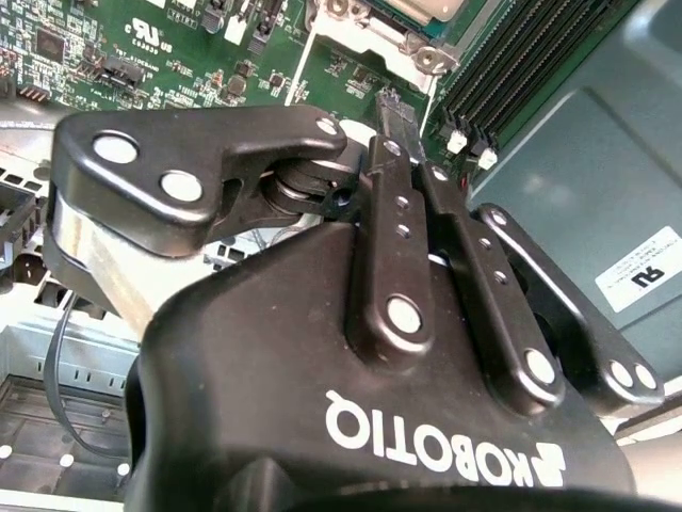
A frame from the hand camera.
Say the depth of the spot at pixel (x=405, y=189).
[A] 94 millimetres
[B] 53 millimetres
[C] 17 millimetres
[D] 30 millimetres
[A] 94 millimetres
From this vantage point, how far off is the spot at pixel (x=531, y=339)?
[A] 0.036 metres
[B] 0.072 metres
[B] 0.072 metres
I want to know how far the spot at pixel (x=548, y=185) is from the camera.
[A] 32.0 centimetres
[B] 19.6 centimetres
[B] 19.6 centimetres
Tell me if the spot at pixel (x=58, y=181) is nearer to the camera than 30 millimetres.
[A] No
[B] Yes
[A] No
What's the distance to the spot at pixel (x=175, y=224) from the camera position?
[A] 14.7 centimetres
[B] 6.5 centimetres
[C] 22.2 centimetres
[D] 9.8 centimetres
[B] 6.5 centimetres
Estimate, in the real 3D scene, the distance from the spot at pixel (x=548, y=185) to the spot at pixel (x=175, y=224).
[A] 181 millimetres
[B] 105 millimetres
[A] 181 millimetres
